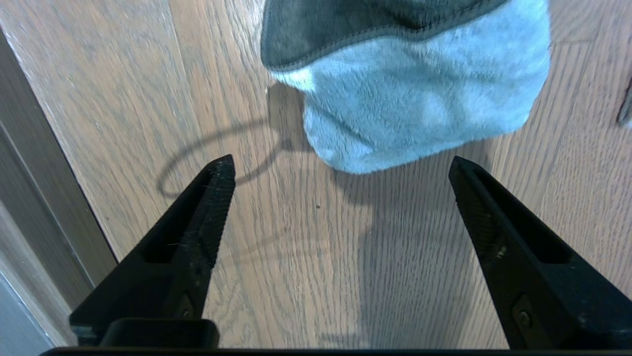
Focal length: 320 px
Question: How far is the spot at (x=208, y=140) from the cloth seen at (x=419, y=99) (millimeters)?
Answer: 152 mm

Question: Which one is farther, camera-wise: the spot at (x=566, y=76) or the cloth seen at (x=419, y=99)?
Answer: the spot at (x=566, y=76)

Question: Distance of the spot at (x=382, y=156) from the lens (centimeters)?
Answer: 21.4 cm

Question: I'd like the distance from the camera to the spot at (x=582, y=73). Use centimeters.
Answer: 19.3 cm

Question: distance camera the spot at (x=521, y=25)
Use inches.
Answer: 4.8 in

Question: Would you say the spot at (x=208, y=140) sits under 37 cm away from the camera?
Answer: yes

